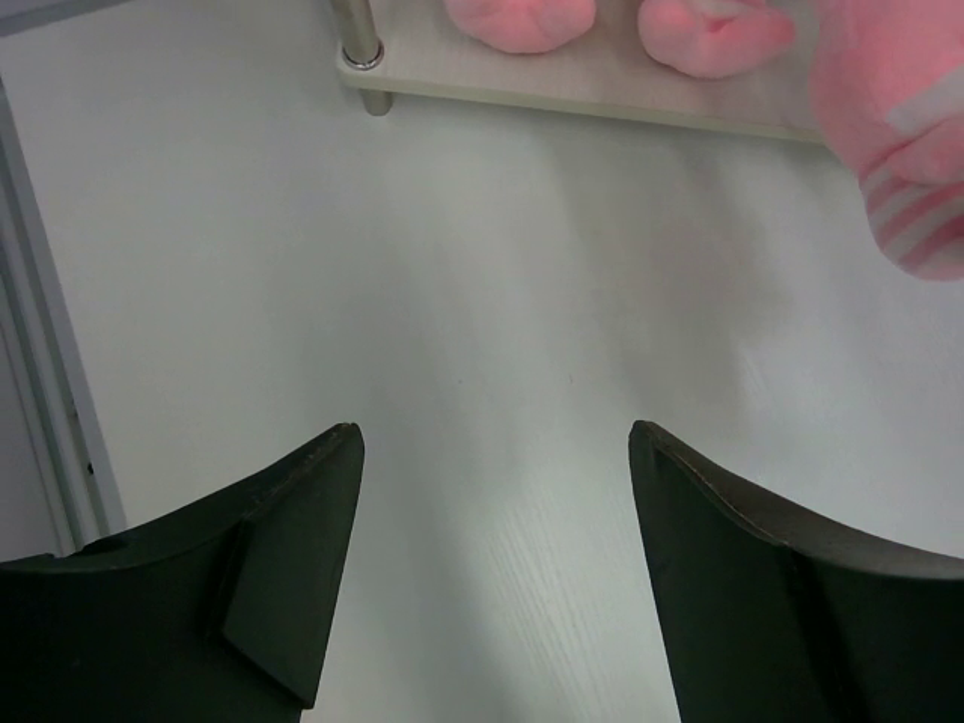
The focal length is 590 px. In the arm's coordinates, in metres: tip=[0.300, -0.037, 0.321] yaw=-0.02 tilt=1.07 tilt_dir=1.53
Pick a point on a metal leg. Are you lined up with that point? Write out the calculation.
Metal leg: at (363, 48)
Where the gripper would land if it went straight down: (487, 465)
Error right in the picture ≈ -0.085 m
Error up in the picture ≈ 0.281 m
Picture right, in the arm's axes = (cos(yaw), sin(yaw)) = (cos(-0.02), sin(-0.02)) = (1.000, -0.020)
Picture up, in the arm's axes = (-sin(yaw), cos(yaw)) = (0.020, 1.000)
Move = error right × picture right + error up × picture up = -0.085 × (1.000, -0.020) + 0.281 × (0.020, 1.000) = (-0.079, 0.283) m
Target = tip + move = (0.300, -0.037) + (-0.079, 0.283) = (0.221, 0.246) m
Distance to move = √((-0.079)² + 0.283²) = 0.294 m
Lined up (within 0.02 m)? 0.294 ≥ 0.02, so no
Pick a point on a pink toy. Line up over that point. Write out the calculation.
Pink toy: at (889, 61)
Where the gripper would land if it went straight down: (487, 465)
Error right in the picture ≈ 0.178 m
Error up in the picture ≈ 0.170 m
Picture right, in the arm's axes = (cos(yaw), sin(yaw)) = (cos(-0.02), sin(-0.02)) = (1.000, -0.020)
Picture up, in the arm's axes = (-sin(yaw), cos(yaw)) = (0.020, 1.000)
Move = error right × picture right + error up × picture up = 0.178 × (1.000, -0.020) + 0.170 × (0.020, 1.000) = (0.181, 0.166) m
Target = tip + move = (0.300, -0.037) + (0.181, 0.166) = (0.481, 0.129) m
Distance to move = √(0.181² + 0.166²) = 0.246 m
Lined up to begin with (within 0.02 m)? 0.246 ≥ 0.02, so no
